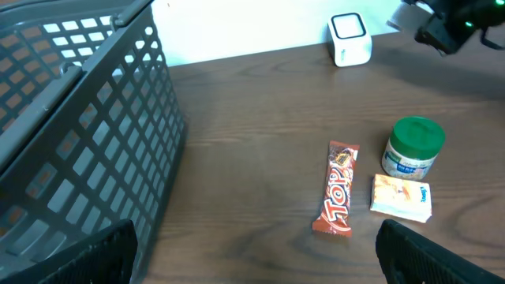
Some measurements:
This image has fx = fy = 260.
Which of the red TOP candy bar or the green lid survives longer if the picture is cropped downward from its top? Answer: the red TOP candy bar
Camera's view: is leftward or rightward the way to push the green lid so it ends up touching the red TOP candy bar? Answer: leftward
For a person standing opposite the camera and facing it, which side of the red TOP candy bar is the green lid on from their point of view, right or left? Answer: left
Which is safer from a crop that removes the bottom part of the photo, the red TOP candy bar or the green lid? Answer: the green lid
